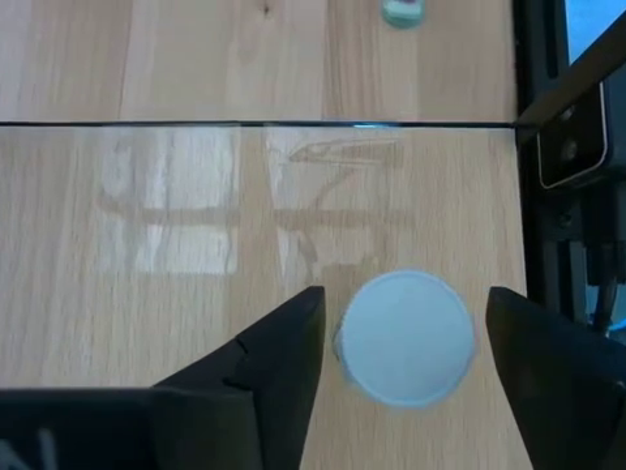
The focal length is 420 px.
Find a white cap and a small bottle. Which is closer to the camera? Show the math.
White cap: at (404, 345), depth ≈ 8.3 cm
Small bottle: at (407, 20), depth ≈ 21.6 cm
Comparison: 8.3 < 21.6
Closer: white cap
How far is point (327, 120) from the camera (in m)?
0.208
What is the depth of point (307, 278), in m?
0.147
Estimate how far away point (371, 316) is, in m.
0.084
